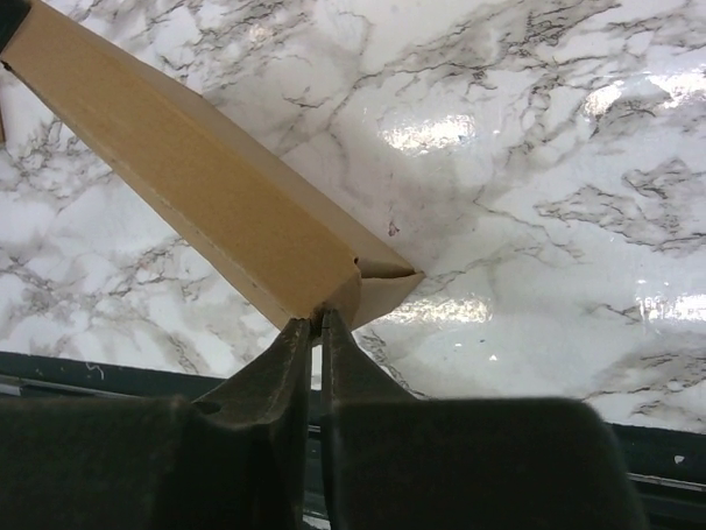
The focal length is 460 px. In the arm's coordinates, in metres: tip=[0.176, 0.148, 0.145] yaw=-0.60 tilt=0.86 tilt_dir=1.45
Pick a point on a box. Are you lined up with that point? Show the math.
Box: pixel (284, 246)
Spot straight below the gripper: (368, 297)
Offset right in the image ≈ -0.015 m
Offset up in the image ≈ 0.024 m
Image right, in the arm's axes = (cos(yaw), sin(yaw)) = (cos(-0.60), sin(-0.60)) = (0.825, -0.565)
Image up, in the arm's axes = (-sin(yaw), cos(yaw)) = (0.565, 0.825)
Move = offset right · image right + offset up · image up = -0.015 · (0.825, -0.565) + 0.024 · (0.565, 0.825) = (0.001, 0.028) m
Goal = tip + move = (0.176, 0.148) + (0.001, 0.028) = (0.177, 0.176) m
Distance to move = √(0.001² + 0.028²) = 0.028 m
Lined up (within 0.02 m)? 0.028 ≥ 0.02, so no
